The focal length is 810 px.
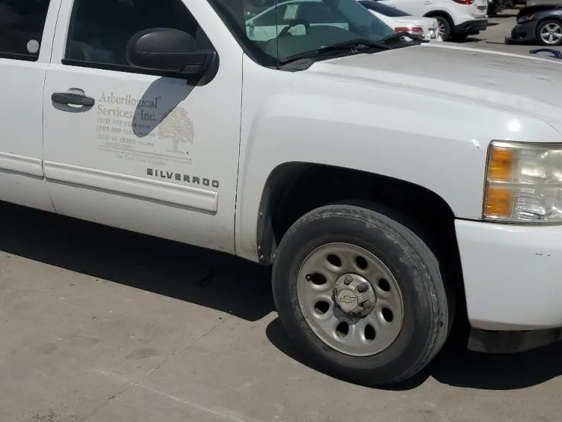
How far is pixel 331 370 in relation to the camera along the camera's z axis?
12.5 ft

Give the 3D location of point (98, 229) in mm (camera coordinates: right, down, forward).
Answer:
(-1346, 136, 5897)

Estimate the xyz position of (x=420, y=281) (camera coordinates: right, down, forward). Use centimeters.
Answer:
(57, 29, 344)

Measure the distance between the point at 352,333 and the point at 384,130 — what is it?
95cm

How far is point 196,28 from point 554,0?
2864 centimetres

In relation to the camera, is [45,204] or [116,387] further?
[45,204]

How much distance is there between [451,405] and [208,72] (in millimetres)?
1859

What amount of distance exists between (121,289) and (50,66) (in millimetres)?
1386

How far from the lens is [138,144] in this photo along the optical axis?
410cm

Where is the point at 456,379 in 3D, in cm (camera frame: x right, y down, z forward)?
(81, 77, 387)

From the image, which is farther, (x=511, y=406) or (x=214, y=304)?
(x=214, y=304)

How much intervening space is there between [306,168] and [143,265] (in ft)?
6.11

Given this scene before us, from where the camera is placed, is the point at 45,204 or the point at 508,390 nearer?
the point at 508,390

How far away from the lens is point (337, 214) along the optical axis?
11.8 feet

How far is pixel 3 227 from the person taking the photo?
5.95 meters

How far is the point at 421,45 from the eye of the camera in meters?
4.83

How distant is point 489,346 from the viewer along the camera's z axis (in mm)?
3496

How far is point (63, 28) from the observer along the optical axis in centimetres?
436

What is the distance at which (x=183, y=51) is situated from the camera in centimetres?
374

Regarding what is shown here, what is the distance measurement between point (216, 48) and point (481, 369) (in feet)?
6.50

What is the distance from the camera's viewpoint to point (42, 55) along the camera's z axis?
4400mm
